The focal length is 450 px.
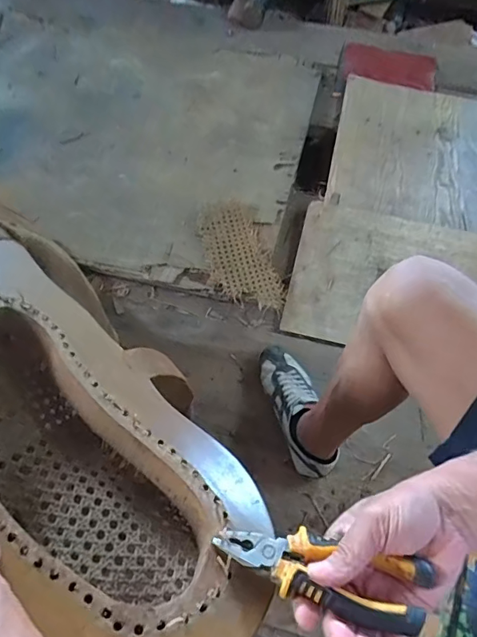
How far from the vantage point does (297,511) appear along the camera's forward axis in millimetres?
870

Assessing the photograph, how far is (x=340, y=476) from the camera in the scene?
2.963 ft

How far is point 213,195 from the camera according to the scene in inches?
47.65

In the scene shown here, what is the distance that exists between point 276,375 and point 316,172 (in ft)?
2.361

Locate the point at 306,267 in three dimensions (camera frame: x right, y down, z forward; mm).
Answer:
(167, -125, 1107)

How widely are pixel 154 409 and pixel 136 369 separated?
0.055m

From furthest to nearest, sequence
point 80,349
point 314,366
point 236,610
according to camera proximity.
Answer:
point 314,366, point 80,349, point 236,610

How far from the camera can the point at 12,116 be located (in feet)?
4.432

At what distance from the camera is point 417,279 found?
488 millimetres

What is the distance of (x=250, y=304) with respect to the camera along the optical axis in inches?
41.24

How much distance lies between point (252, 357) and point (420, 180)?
2.349 feet

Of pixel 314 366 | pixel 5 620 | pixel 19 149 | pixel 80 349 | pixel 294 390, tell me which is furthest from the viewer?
pixel 19 149

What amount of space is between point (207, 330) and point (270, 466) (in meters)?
0.328

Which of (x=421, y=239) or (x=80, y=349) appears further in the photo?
(x=421, y=239)

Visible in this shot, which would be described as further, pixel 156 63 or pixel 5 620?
pixel 156 63

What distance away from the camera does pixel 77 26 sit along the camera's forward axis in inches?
61.68

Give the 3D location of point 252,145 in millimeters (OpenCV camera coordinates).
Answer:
(39, -497, 1288)

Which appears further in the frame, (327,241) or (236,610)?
(327,241)

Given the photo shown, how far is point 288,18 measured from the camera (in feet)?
6.195

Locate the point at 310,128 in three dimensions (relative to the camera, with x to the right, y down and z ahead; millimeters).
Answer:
(228, -603, 1420)

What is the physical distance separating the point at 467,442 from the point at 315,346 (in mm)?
552

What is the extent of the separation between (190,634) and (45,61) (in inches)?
67.49

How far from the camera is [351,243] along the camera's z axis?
3.706 ft
